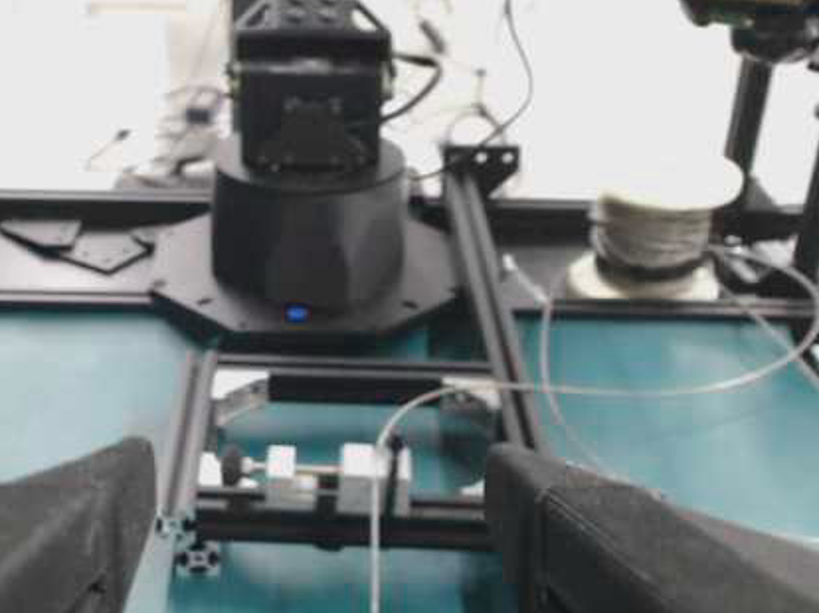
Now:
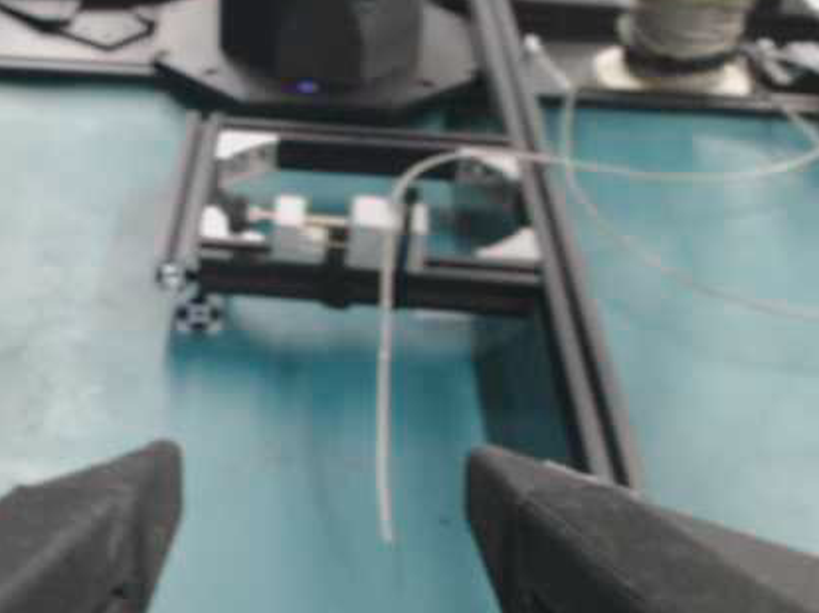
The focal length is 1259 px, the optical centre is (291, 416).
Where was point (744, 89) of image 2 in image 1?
[713, 294]
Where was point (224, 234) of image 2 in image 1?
[220, 483]
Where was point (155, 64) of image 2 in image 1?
[152, 293]
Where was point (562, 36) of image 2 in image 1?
[539, 241]
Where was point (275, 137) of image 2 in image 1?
[267, 373]
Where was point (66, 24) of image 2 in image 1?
[67, 249]
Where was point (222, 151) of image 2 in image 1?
[217, 390]
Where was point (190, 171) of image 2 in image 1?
[189, 408]
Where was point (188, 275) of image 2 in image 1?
[187, 525]
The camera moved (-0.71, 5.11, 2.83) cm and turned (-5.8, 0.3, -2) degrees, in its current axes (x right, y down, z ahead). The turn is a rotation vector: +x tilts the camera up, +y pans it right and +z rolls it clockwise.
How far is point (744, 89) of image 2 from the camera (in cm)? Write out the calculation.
Same point in image 1: (713, 294)
Lens distortion: small
Corrected for the turn = (713, 294) rotated by (5.8, -0.3, 2) degrees = (718, 179)
Disparity in y = 179 - 89 = 90 px
Pixels from centre = 179 - 416 = -237 px
Depth = (focal length × move down - pixels from centre × move ahead) / disparity = (1259 × 5.11 - (-237) × 2.83) / 90 = (6433.49 - (-670.71)) / 90 = 7104.2 / 90 = 78.9 cm
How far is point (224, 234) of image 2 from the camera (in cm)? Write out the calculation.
Same point in image 1: (220, 483)
Lens distortion: small
Corrected for the turn = (220, 483) rotated by (5.8, -0.3, 2) degrees = (213, 353)
Disparity in y = 353 - 234 = 119 px
Pixels from centre = 353 - 416 = -63 px
Depth = (focal length × move down - pixels from centre × move ahead) / disparity = (1259 × 5.11 - (-63) × 2.83) / 119 = (6433.49 - (-178.29)) / 119 = 6611.78 / 119 = 55.6 cm
